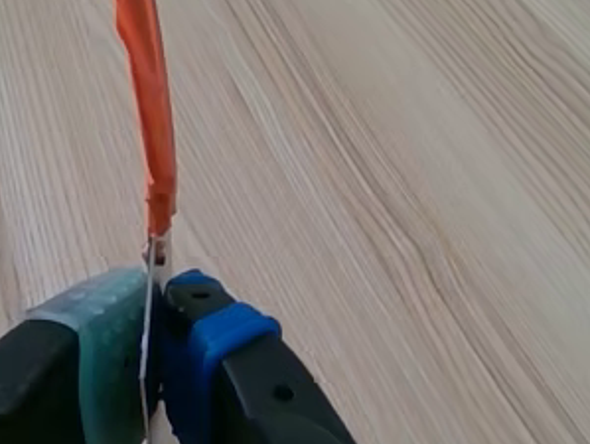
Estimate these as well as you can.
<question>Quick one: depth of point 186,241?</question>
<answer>roughly 37 cm</answer>
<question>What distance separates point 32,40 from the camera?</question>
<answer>roughly 47 cm</answer>
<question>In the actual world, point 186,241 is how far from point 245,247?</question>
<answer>roughly 3 cm</answer>
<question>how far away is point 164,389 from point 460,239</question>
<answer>roughly 28 cm</answer>
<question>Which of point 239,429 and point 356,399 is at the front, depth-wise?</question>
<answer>point 239,429</answer>
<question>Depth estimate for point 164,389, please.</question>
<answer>roughly 12 cm</answer>
